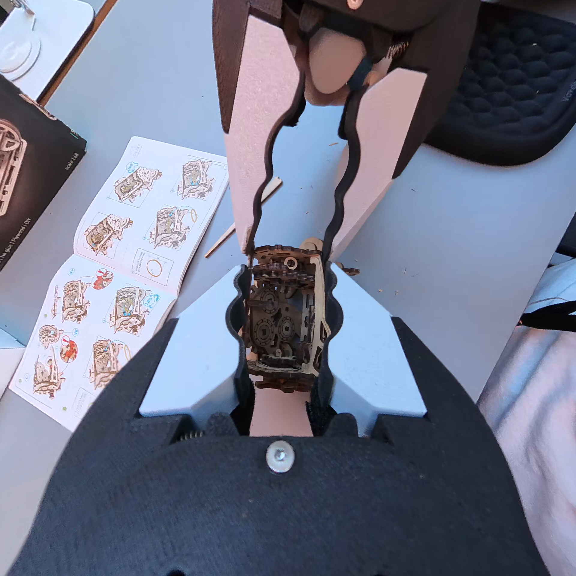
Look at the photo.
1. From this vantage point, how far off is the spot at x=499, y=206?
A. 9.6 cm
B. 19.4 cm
B
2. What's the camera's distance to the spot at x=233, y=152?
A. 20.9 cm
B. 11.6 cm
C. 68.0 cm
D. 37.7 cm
B
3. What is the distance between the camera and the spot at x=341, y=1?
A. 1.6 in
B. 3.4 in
B
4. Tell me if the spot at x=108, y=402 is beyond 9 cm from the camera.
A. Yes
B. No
B
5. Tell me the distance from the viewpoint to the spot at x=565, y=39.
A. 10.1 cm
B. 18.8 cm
B
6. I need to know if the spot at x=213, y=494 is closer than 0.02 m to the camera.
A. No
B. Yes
A
